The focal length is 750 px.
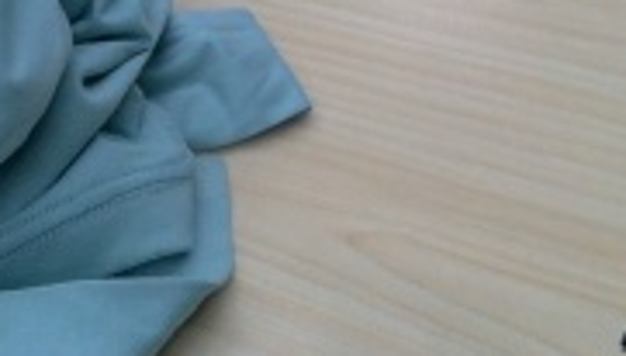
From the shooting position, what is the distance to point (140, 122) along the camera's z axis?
25.5cm

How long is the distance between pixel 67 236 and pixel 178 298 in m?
0.04

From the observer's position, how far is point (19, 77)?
18.8cm

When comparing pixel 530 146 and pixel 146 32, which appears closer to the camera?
pixel 146 32

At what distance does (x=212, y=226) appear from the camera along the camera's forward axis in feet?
0.83

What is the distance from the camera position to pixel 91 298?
7.90 inches

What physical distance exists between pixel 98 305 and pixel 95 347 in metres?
0.01

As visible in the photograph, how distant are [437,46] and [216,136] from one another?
116mm

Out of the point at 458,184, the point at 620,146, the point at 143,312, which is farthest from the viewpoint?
the point at 620,146

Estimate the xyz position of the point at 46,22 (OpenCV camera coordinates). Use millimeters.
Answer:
(-76, -45, 206)

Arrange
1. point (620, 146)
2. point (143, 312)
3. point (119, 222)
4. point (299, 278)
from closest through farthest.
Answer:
point (143, 312) → point (119, 222) → point (299, 278) → point (620, 146)

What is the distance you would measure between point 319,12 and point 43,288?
0.20 metres

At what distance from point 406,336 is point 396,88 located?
116 millimetres

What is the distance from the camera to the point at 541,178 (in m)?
0.29

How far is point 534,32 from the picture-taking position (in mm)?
350

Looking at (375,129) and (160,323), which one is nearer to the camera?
(160,323)

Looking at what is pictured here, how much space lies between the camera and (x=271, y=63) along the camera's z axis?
0.30m

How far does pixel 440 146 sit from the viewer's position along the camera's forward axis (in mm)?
296

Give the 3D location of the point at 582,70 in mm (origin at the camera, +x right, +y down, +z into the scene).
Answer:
(114, -46, 335)

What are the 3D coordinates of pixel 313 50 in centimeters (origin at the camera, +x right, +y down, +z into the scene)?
(-0.1, -5.6, 32.9)

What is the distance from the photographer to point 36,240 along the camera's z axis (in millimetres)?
213

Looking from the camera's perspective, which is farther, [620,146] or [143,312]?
[620,146]

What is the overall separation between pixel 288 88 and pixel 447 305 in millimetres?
102
